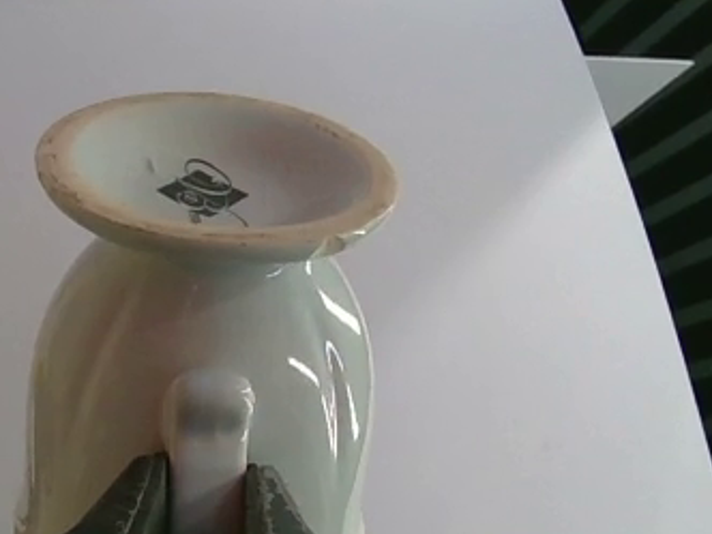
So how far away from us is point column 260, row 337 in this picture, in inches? roughly 6.0 in
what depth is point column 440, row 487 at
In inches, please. roughly 30.2 in
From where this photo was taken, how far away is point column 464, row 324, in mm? roughly 827 mm
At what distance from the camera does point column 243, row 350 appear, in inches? roughly 5.9 in
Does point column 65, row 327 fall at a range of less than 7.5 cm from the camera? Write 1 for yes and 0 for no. 0
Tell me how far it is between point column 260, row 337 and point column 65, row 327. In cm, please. roughly 4.0 cm
